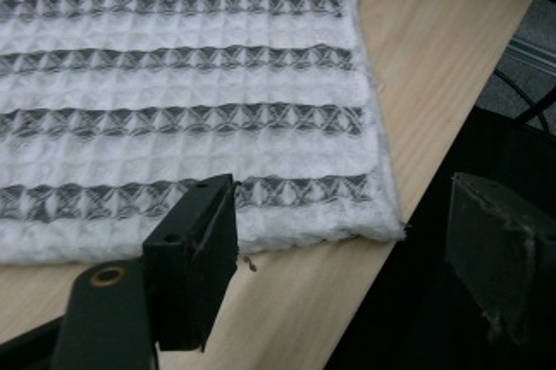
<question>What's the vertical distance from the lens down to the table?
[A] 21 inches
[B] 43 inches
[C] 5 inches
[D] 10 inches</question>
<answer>[C] 5 inches</answer>
